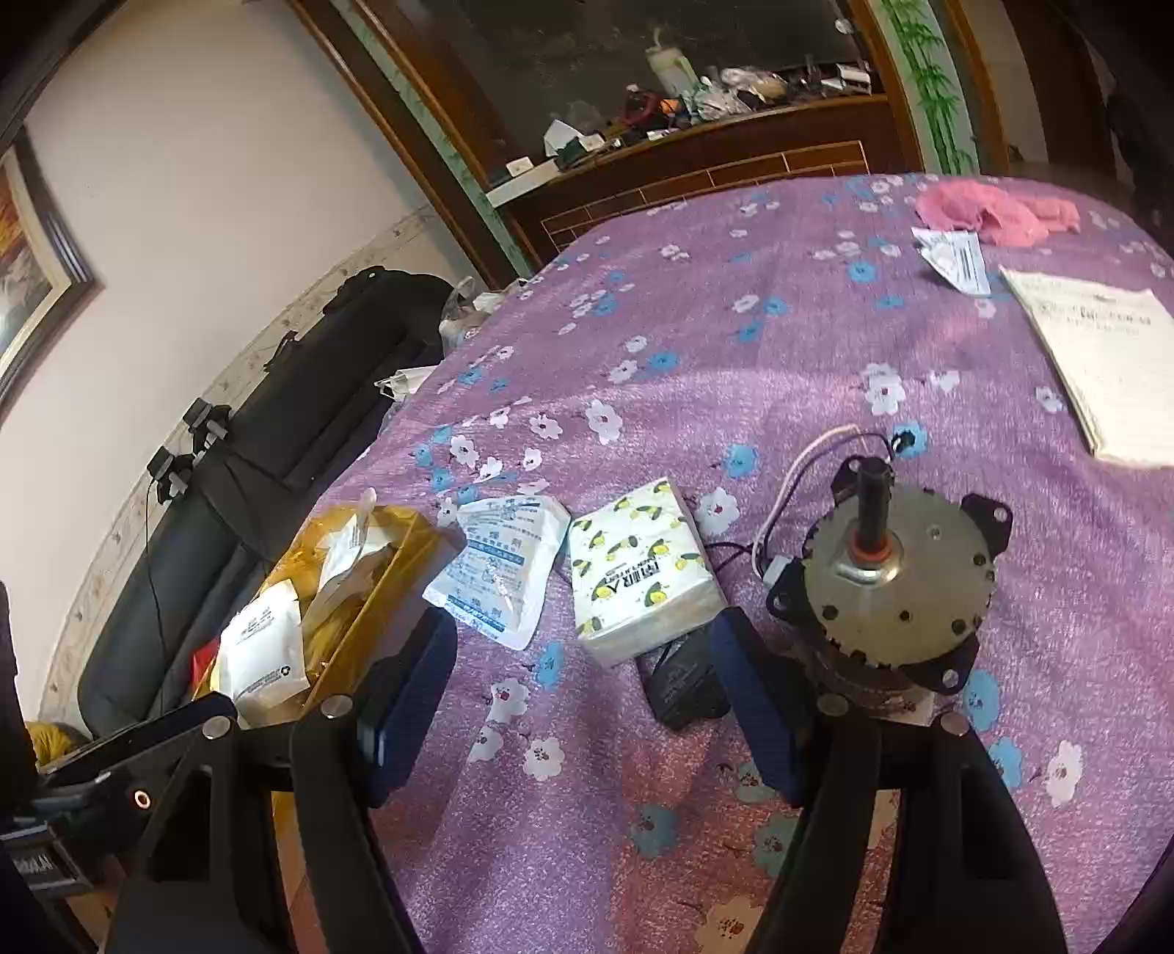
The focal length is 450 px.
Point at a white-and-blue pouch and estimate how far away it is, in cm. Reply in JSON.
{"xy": [500, 573], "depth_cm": 21.5}
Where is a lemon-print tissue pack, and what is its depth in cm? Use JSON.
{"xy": [639, 573], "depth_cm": 16.3}
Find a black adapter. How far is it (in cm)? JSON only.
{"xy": [683, 687], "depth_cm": 14.3}
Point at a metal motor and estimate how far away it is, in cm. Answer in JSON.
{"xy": [896, 580], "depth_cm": 9.5}
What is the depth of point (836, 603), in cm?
10.1
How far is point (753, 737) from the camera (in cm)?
7.9
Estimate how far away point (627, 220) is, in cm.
60.5
